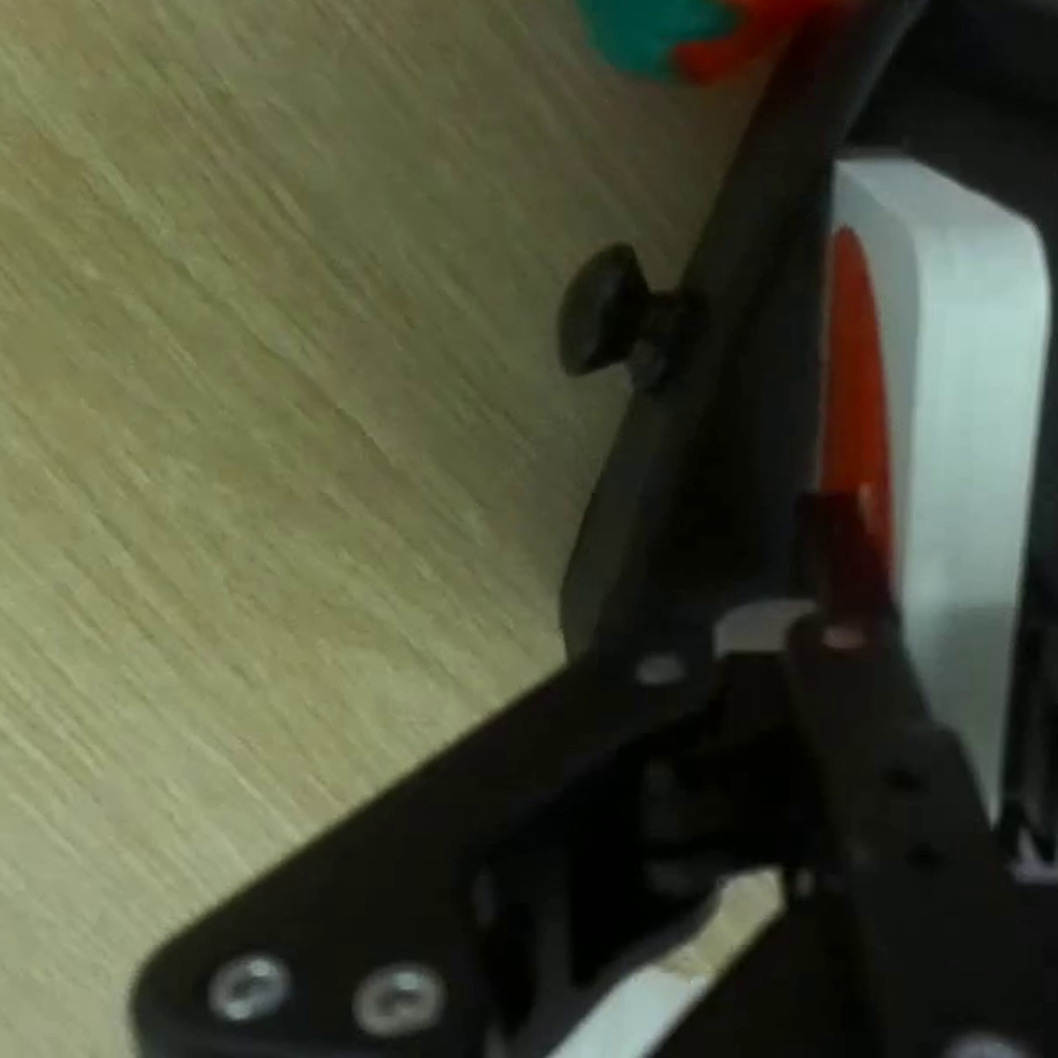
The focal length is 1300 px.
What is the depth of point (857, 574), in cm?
14.3
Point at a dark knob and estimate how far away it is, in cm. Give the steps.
Location: (617, 318)
Endpoints: (611, 364), (632, 250)
Span in the image = √((632 - 611)² + (364 - 250)²) = 116 px
Actual span ≈ 2.2 cm
Distance = focal length · actual span / span in the image = 1300 · 2.2 / 116 = 24.7 cm
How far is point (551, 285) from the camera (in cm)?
25.1
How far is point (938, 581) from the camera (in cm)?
13.8
